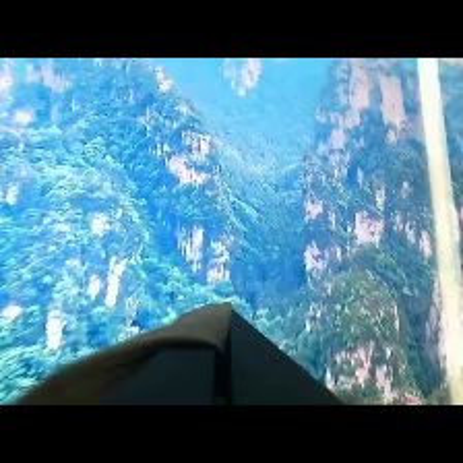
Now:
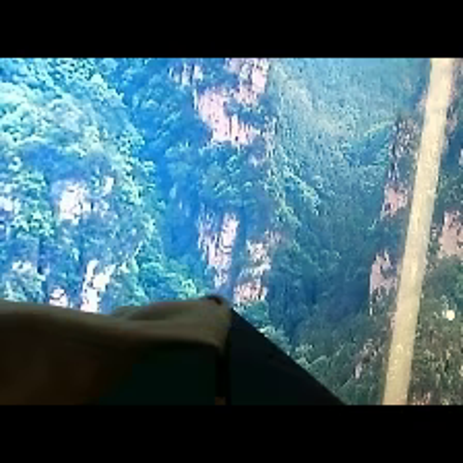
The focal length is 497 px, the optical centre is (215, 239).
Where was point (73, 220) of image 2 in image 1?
[100, 234]
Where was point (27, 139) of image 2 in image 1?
[72, 192]
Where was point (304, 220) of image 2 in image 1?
[249, 226]
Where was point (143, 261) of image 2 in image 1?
[144, 257]
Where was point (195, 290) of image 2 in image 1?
[179, 274]
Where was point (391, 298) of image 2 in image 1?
[325, 274]
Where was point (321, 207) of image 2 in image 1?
[259, 218]
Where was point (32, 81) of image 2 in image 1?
[72, 163]
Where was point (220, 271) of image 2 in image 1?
[195, 261]
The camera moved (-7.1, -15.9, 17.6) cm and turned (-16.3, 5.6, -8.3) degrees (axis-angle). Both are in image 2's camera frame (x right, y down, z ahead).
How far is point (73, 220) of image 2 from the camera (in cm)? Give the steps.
Match in image 1: (100, 234)
Lens distortion: small
Without the rotation = (100, 234) rotated by (16.3, -5.6, 8.3) degrees = (53, 64)
Parallax in y = 64 - 220 = -156 px
Pixels from centre = 64 - 239 = -175 px
Depth = (focal length * move down - pixels from centre * move ahead) / parallax = (497 * (-15.9) - (-175) * 17.6) / (-156) = (-7902.3 - (-3080)) / (-156) = -4822.3 / (-156) = 30.9 cm
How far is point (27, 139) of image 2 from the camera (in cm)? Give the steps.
Match in image 1: (72, 192)
Lens distortion: small
Without the rotation = (72, 192) rotated by (16.3, -5.6, 8.3) degrees = (24, 10)
Parallax in y = 10 - 139 = -129 px
Pixels from centre = 10 - 239 = -229 px
Depth = (focal length * move down - pixels from centre * move ahead) / parallax = (497 * (-15.9) - (-229) * 17.6) / (-129) = (-7902.3 - (-4030.4)) / (-129) = -3871.9 / (-129) = 30.0 cm
